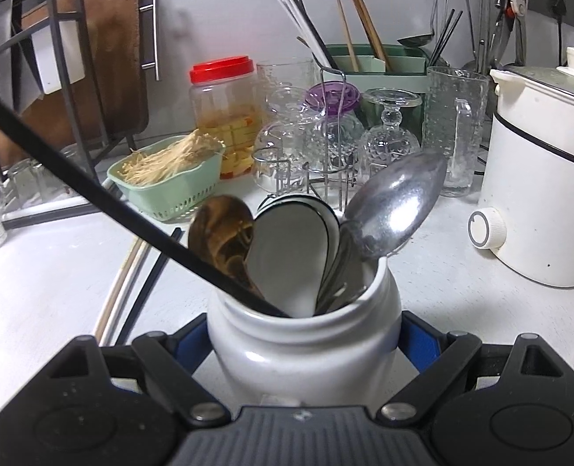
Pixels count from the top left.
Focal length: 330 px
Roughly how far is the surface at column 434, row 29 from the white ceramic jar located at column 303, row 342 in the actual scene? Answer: The distance is about 53.7 centimeters.
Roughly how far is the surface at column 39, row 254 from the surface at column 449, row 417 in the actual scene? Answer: The distance is about 48.6 centimeters.
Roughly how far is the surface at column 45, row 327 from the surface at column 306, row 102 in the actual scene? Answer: The distance is about 35.4 centimeters.
